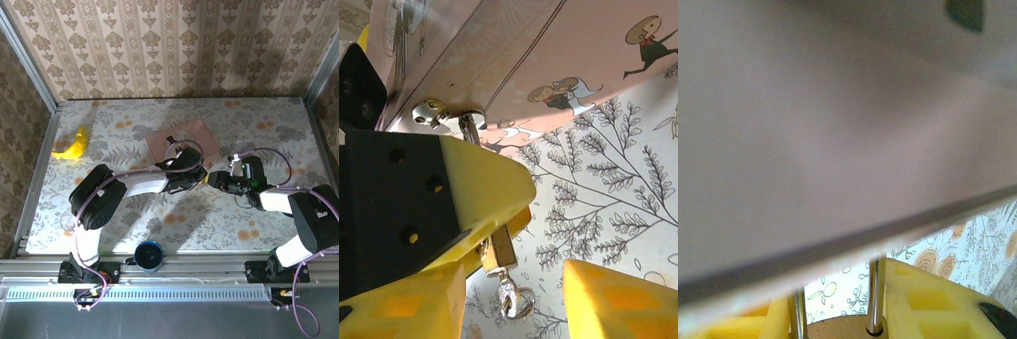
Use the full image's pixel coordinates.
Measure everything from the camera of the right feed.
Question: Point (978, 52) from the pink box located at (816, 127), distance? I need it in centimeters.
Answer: 14.5 cm

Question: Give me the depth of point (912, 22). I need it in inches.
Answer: 5.8 in

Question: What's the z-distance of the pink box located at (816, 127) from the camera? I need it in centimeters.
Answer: 11.6 cm

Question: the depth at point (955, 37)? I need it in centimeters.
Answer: 17.5 cm

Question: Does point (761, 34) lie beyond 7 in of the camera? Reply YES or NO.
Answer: NO

